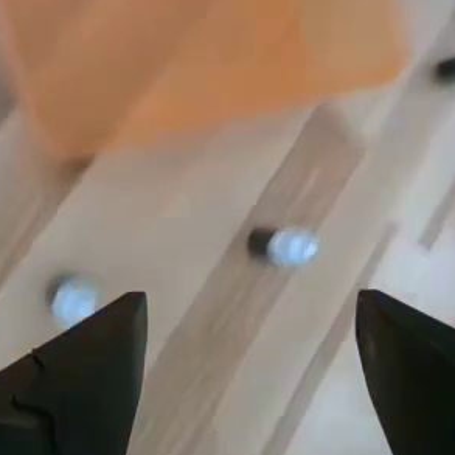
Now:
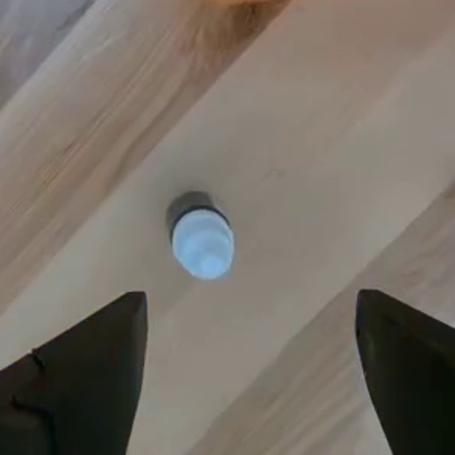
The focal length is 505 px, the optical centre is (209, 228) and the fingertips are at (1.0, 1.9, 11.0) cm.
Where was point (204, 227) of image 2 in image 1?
[74, 297]
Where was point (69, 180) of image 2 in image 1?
out of view
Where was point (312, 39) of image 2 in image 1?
[119, 174]
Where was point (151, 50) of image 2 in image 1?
[14, 192]
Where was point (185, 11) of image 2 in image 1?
[33, 167]
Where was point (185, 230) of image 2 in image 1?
[60, 302]
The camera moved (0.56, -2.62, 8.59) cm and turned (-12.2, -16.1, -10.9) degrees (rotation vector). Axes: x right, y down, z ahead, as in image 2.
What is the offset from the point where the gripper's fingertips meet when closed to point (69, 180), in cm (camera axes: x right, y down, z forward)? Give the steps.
In image 1: out of view, so can't triangulate
Depth by eye ≈ 17.1 cm
Right of the camera = (x - centre x) * depth / focal length = (69 - 209) * 17.1 / 505 = -4.7 cm
Down from the camera = (y - centre y) * depth / focal length = (180 - 228) * 17.1 / 505 = -1.6 cm
From the fingertips = (right, down, depth) - fingertips = (-4.7, -1.6, 17.1) - (1.0, 1.9, 11.0) = (-5.7, -3.5, 6.1) cm
If I closed now, would that point be between the fingertips? no
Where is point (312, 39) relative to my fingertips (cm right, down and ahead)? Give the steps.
In image 1: (119, 174)
Lens distortion: small, but the shift is too small to rely on once the turn is undone
Depth by eye ≈ 16.7 cm
Right of the camera = (x - centre x) * depth / focal length = (312 - 209) * 16.7 / 505 = 3.4 cm
Down from the camera = (y - centre y) * depth / focal length = (39 - 228) * 16.7 / 505 = -6.3 cm
From the fingertips = (right, down, depth) - fingertips = (3.4, -6.3, 16.7) - (1.0, 1.9, 11.0) = (2.4, -8.2, 5.7) cm
If I closed now, would that point be between the fingertips? no
